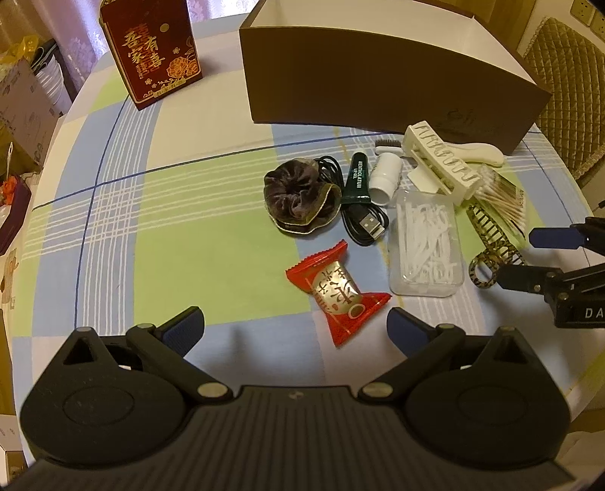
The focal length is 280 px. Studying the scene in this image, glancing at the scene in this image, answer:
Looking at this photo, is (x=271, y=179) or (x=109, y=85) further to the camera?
(x=109, y=85)

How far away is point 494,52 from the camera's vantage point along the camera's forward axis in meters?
0.269

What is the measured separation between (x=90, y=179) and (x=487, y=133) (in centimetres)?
48.4

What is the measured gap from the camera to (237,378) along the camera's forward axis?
0.612ft

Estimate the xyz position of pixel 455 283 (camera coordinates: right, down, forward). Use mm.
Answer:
(122, 33, 190)

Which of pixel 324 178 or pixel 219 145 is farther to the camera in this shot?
pixel 219 145

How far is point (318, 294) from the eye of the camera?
0.623ft

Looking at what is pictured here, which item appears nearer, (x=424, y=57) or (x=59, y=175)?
(x=424, y=57)

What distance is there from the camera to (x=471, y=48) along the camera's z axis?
0.328 metres

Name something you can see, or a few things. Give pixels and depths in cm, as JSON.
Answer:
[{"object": "small white bottle", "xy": [386, 176], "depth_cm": 23.6}, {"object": "table", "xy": [114, 234], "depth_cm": 24.0}, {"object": "red gift bag", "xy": [153, 49], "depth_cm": 25.7}, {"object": "dark scrunchie", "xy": [299, 196], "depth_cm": 21.3}, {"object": "red candy", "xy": [338, 289], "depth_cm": 18.6}, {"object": "green tube", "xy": [357, 176], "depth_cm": 23.7}]

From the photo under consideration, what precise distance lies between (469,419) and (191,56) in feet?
1.404

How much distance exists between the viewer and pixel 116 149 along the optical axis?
0.291m

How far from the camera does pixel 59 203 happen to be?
0.259 meters

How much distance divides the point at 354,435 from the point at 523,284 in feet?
0.569

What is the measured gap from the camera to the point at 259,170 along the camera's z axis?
0.270 meters

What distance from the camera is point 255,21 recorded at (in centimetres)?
22.6

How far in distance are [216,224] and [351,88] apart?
0.608 feet

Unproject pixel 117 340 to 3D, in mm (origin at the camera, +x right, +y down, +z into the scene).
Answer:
(-64, 36, 82)
